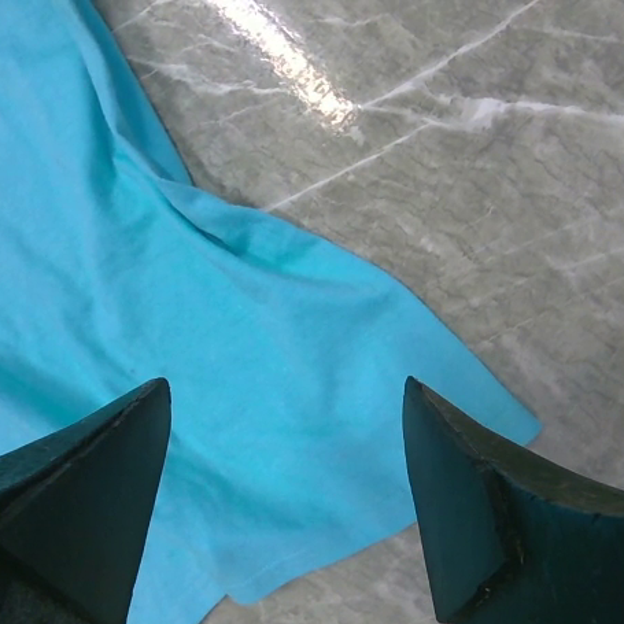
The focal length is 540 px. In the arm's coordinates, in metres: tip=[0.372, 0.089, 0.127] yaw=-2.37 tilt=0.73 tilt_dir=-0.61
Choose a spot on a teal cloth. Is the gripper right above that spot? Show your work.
Teal cloth: at (47, 266)
Going straight down, the gripper lands at: (333, 326)
Error right in the image ≈ -0.150 m
Error up in the image ≈ 0.028 m
Image right, in the arm's axes = (cos(yaw), sin(yaw)) = (cos(-2.37), sin(-2.37)) = (-0.717, -0.697)
Image up, in the arm's axes = (-sin(yaw), cos(yaw)) = (0.697, -0.717)
Move = error right × image right + error up × image up = -0.150 × (-0.717, -0.697) + 0.028 × (0.697, -0.717) = (0.127, 0.084) m
Target = tip + move = (0.372, 0.089) + (0.127, 0.084) = (0.499, 0.173) m
Length of the move = √(0.127² + 0.084²) = 0.152 m
Lined up (within 0.02 m)? 0.152 ≥ 0.02, so no
